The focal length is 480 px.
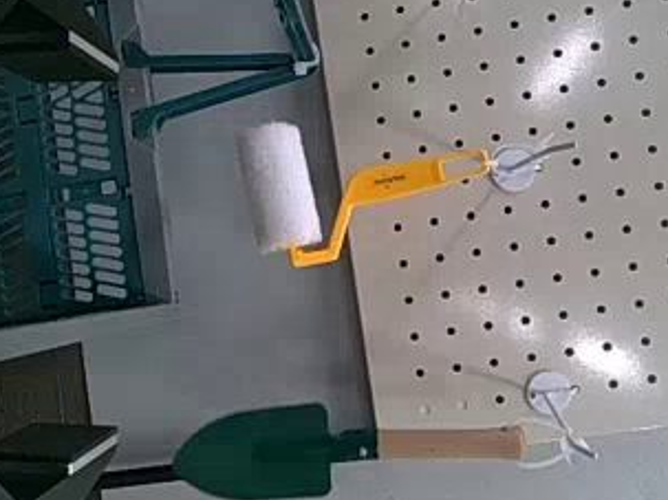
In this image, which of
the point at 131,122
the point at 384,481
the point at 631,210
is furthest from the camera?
the point at 384,481

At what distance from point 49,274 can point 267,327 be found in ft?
0.562

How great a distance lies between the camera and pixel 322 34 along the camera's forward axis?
0.391 m

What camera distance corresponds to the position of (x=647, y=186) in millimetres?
357

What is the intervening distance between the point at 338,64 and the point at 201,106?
0.428 feet

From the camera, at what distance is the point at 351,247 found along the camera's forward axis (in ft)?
1.255

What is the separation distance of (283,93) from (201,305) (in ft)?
0.659

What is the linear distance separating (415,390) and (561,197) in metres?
0.190

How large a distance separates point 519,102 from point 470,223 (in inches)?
4.06

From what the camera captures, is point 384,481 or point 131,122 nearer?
point 131,122

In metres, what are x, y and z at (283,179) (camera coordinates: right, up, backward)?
(-0.031, 0.044, -0.298)

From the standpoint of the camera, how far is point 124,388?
1.421 feet

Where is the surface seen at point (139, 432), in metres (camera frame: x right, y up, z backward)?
(-0.173, -0.165, -0.430)

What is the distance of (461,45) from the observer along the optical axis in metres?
0.377

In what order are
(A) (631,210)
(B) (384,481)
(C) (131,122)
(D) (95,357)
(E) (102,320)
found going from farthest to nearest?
(D) (95,357) > (B) (384,481) > (A) (631,210) > (C) (131,122) > (E) (102,320)

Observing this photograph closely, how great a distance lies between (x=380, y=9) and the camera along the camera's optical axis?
0.386 metres

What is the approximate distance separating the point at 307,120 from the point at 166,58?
138 millimetres

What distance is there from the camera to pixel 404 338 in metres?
0.375

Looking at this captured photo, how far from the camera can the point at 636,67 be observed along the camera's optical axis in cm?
36.0

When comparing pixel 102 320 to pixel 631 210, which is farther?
pixel 631 210

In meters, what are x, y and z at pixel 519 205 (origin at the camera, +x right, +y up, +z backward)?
(0.145, 0.034, -0.368)

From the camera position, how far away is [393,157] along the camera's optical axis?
38.1 centimetres
